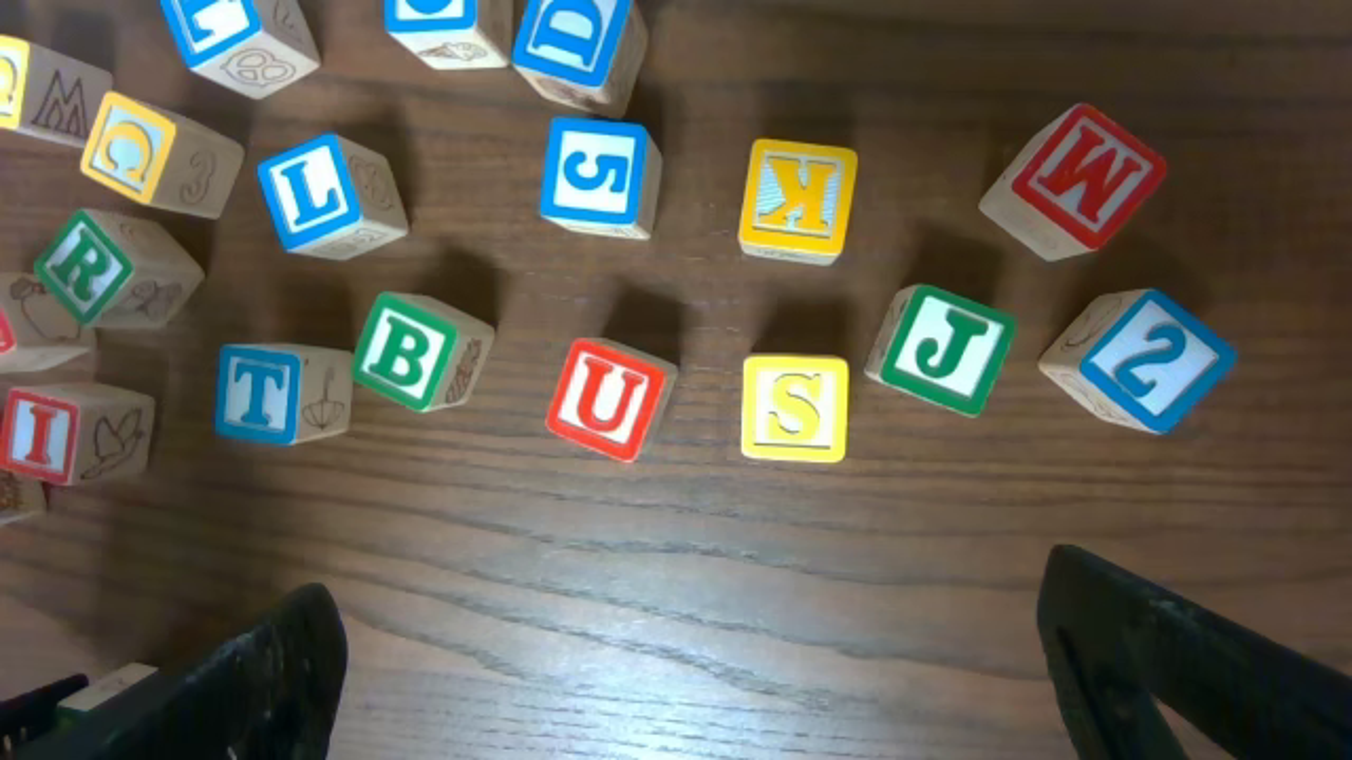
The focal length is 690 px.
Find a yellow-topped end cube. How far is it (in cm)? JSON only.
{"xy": [129, 146], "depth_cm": 22.6}
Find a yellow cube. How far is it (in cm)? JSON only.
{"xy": [795, 387], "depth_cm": 19.8}
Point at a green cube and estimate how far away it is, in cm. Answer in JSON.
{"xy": [941, 349], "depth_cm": 19.1}
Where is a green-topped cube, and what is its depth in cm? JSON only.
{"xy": [425, 345], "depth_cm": 21.4}
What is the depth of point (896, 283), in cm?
22.1
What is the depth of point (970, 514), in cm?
22.2
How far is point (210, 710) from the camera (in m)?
0.069
